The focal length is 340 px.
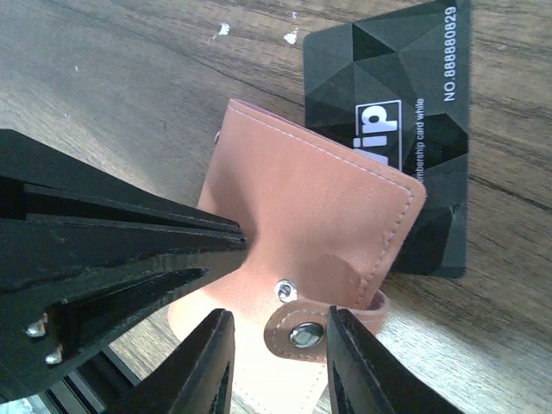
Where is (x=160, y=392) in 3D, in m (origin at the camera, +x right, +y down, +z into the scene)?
(-0.018, 0.030, 0.054)

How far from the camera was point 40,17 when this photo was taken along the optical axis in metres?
0.21

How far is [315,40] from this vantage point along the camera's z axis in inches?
4.75

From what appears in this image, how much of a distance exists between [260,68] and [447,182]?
82 mm

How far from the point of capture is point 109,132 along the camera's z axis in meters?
0.19

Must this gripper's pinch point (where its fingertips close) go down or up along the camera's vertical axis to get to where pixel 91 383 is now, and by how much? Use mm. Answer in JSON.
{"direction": "down", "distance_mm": 87}

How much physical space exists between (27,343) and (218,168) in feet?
0.26

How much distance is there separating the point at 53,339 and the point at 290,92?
0.11 metres

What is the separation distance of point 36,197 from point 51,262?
0.070 ft

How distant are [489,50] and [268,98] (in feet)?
0.24

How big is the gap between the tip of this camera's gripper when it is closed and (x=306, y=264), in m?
0.02

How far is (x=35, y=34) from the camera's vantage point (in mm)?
215

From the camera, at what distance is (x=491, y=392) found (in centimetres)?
10.4

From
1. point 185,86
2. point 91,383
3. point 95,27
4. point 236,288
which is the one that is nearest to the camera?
point 236,288

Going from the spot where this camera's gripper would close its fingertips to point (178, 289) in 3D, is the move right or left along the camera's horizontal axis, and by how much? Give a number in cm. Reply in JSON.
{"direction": "left", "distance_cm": 3.4}

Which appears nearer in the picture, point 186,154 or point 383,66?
point 383,66

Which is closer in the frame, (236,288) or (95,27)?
(236,288)

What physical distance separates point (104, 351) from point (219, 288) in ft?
0.49

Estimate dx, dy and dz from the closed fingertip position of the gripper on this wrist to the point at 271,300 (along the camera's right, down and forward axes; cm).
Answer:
(-0.3, -0.2, 2.3)

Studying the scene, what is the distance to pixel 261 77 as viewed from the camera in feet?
0.44

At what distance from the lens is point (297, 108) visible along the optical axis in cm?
12.8

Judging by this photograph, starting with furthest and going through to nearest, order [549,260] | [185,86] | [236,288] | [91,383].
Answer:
[91,383] → [185,86] → [236,288] → [549,260]

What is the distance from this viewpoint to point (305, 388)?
117mm

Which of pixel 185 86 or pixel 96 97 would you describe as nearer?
pixel 185 86

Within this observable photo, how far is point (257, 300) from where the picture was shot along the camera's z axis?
0.399ft

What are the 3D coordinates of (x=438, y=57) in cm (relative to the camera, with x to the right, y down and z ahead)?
(5.0, -4.6, 10.1)

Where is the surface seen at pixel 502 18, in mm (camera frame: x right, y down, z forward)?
(64, -53, 93)
